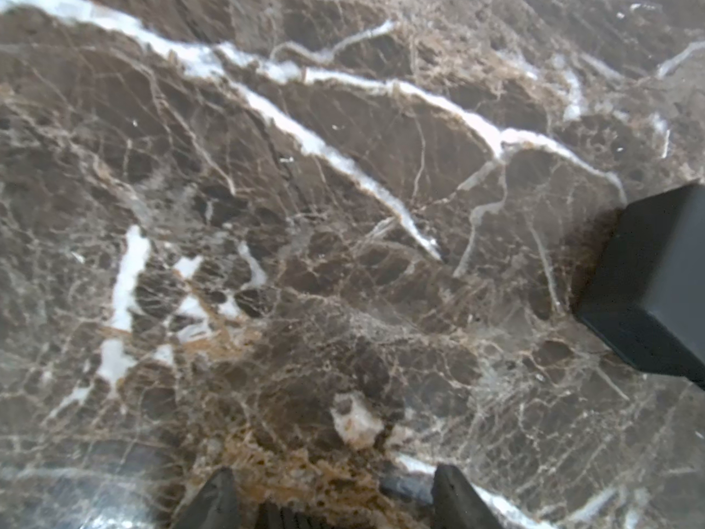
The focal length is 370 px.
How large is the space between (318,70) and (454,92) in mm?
48

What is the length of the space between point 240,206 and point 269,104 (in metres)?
0.032

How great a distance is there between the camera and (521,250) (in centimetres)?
13.2

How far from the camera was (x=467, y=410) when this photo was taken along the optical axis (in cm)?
11.8

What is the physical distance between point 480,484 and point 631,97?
153 millimetres

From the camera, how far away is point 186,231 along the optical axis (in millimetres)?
101

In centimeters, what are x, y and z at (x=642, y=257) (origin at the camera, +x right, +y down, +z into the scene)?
(9.2, -0.2, 12.2)

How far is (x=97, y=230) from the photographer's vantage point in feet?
0.310

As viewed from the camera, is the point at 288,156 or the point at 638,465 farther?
the point at 638,465

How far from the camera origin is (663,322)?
0.112m

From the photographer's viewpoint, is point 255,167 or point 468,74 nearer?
point 255,167

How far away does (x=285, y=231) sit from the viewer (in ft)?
0.358

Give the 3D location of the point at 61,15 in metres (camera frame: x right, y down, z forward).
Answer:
(-0.080, -0.064, 0.099)

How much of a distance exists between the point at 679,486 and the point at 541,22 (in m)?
0.170

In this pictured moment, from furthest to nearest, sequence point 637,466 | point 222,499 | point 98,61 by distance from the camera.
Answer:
point 637,466
point 98,61
point 222,499

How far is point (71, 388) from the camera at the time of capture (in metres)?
0.088

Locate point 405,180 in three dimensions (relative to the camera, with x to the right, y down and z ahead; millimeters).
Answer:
(17, -26, 123)

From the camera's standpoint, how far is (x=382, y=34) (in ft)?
0.421

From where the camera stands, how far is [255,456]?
0.098m

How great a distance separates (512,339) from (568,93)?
0.092m

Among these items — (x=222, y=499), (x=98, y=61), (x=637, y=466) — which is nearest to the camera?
(x=222, y=499)

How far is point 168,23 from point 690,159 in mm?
204

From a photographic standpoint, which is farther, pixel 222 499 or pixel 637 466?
pixel 637 466
